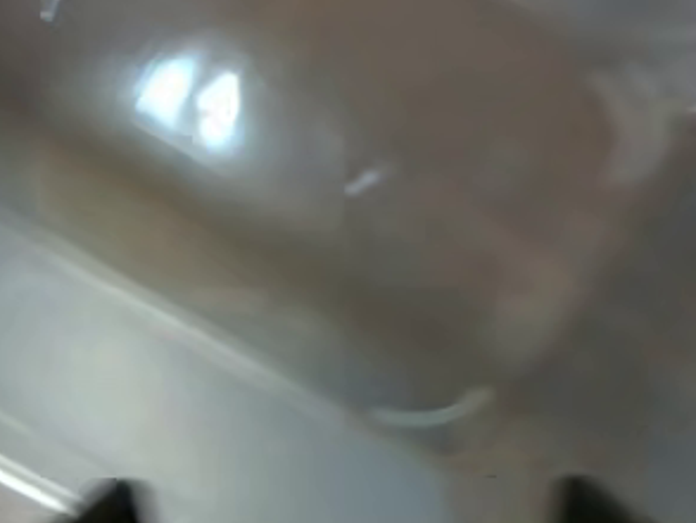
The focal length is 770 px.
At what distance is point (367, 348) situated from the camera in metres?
0.286

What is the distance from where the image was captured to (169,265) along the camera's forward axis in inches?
11.01

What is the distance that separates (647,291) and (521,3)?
111 millimetres

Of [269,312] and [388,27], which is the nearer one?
[388,27]

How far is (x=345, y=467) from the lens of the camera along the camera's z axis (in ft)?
0.981

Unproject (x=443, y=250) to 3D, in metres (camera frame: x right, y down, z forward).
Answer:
(0.034, -0.004, 0.275)

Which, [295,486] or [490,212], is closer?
[490,212]

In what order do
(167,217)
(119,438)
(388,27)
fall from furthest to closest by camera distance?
(119,438) → (167,217) → (388,27)

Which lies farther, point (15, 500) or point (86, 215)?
point (15, 500)

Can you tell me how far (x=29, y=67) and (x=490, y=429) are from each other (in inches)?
8.32

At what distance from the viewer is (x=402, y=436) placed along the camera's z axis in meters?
0.296

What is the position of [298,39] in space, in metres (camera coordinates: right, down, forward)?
(-0.017, -0.074, 0.257)

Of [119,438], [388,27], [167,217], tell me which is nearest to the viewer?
[388,27]

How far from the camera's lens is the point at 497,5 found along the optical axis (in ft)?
0.827

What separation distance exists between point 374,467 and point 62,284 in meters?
0.136

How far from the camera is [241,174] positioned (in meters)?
0.270

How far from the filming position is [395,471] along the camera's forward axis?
11.80 inches

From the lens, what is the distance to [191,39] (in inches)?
10.14

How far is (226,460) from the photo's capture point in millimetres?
299

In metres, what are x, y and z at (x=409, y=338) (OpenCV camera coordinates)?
(0.023, 0.028, 0.285)

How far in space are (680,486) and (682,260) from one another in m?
0.091

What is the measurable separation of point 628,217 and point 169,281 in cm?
16.5

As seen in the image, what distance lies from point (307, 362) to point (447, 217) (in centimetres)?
7.5
